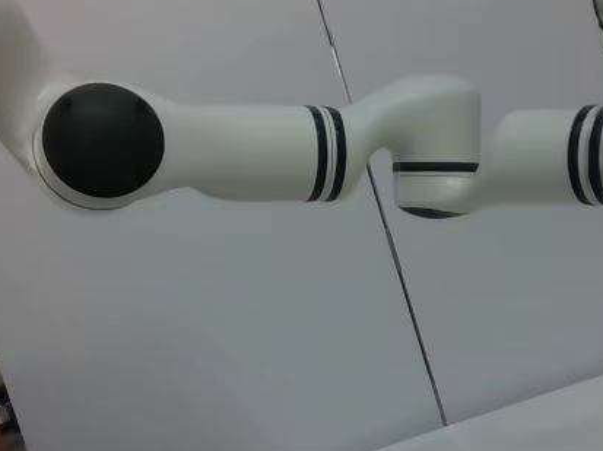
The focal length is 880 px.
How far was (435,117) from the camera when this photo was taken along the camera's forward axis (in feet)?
1.740

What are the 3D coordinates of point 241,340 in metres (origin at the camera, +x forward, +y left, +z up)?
(0.898, 0.060, -0.117)

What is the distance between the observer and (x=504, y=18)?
0.895 meters

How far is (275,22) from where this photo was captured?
2.897 feet

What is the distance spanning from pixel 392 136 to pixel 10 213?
1.586ft

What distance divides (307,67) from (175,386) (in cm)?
34.4

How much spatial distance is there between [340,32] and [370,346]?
31.9 cm

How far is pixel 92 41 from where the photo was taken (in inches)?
34.44

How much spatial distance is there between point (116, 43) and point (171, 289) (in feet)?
0.799

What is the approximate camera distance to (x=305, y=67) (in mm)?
887

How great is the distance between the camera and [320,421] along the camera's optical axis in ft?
2.964

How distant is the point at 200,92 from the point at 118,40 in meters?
0.089

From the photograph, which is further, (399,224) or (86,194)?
(399,224)

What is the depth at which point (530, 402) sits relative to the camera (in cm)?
88.4

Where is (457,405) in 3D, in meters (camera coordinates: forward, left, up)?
(0.908, -0.163, -0.188)

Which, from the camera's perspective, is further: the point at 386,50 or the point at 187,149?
the point at 386,50

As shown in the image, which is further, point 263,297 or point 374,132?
point 263,297

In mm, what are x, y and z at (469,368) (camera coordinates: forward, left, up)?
(908, -175, -150)

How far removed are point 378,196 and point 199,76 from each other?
0.695ft

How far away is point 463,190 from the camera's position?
0.536 metres

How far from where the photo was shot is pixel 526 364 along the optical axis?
35.83 inches
